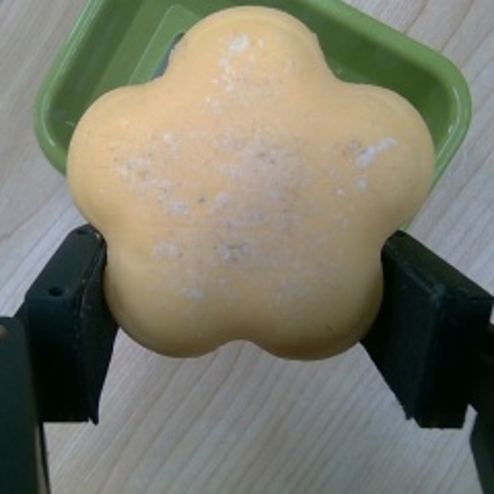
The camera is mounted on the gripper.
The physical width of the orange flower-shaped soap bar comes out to 2 in.
